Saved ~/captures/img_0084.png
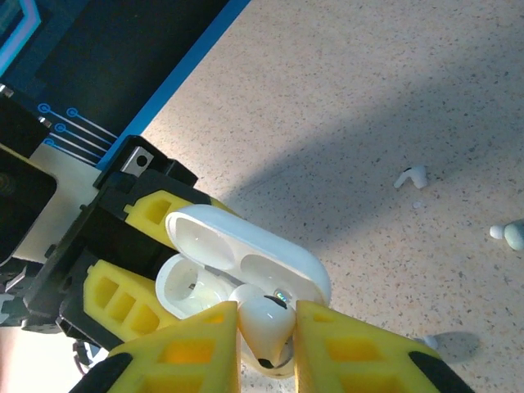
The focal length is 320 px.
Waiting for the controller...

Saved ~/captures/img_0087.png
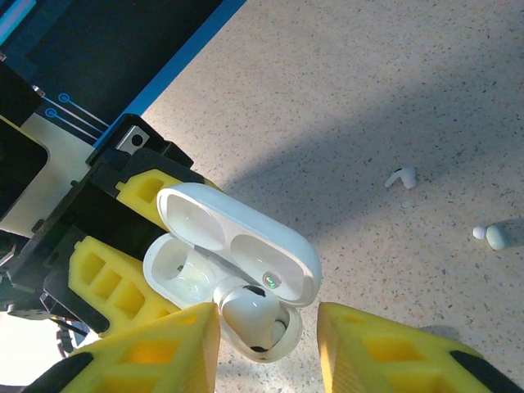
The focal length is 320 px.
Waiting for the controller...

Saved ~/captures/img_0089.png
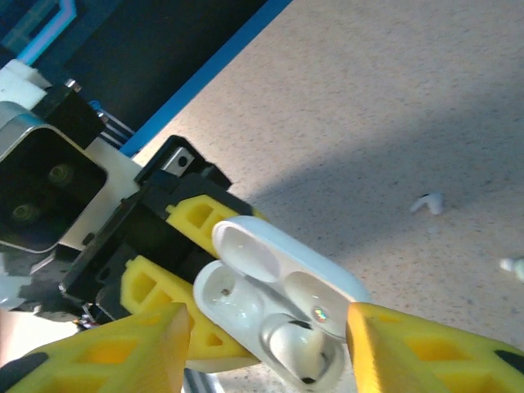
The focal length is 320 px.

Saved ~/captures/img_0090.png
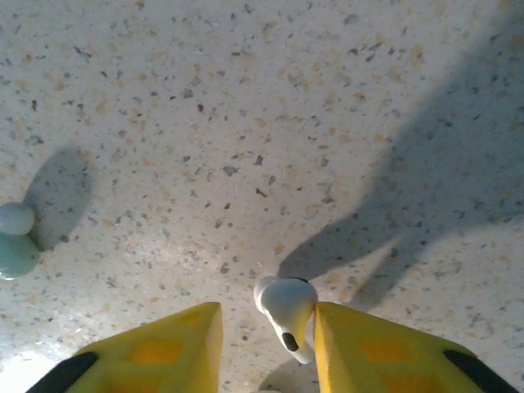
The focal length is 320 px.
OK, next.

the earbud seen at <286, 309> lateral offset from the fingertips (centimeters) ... right: 0.6
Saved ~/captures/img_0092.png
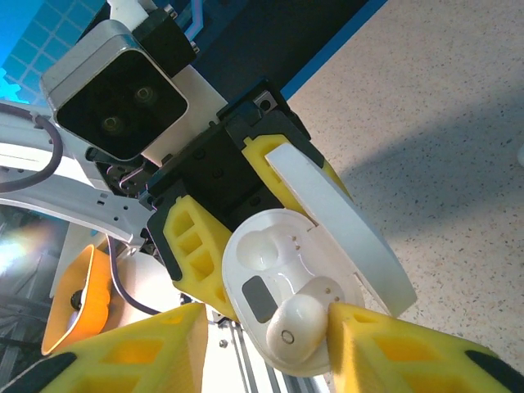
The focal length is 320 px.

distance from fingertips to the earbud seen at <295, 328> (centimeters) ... 0.9
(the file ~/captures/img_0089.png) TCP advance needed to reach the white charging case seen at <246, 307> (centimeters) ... 1.5
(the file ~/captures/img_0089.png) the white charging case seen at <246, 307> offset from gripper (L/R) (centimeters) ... left: 0.7
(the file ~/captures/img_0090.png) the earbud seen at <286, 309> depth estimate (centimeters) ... 9.5
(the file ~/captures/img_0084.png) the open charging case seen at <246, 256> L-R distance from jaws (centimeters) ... left: 0.6
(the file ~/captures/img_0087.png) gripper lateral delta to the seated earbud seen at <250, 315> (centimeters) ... left: 0.6
